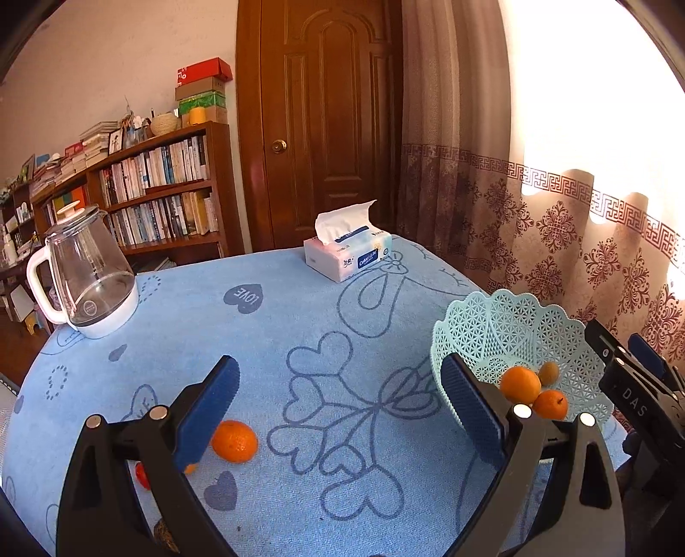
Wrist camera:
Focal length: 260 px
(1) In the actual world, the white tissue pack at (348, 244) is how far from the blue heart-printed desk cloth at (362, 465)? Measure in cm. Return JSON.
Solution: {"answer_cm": 31.1}
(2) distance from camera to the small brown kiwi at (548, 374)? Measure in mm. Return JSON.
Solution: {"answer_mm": 204}
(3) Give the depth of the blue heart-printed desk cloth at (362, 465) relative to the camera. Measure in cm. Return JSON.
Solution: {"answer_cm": 17.4}
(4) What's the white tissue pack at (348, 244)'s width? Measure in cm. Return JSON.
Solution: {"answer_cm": 13.3}
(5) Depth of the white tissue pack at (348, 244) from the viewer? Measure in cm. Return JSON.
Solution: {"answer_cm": 40.8}
